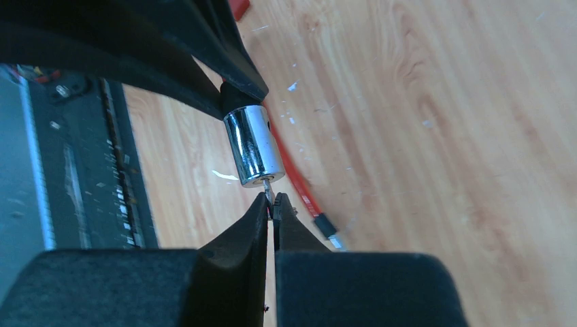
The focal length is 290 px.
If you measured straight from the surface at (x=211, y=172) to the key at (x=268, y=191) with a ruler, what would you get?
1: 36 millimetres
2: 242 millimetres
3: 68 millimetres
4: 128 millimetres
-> 2
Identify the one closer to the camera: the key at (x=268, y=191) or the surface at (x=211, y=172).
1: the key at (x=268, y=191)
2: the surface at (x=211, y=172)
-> 1
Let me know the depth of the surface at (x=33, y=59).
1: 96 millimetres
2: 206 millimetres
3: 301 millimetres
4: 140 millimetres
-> 1
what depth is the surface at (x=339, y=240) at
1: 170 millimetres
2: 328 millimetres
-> 2
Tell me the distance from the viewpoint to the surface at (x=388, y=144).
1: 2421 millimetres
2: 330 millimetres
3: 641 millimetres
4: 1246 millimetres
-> 2
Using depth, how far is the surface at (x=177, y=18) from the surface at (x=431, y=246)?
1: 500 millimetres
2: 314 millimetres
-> 2
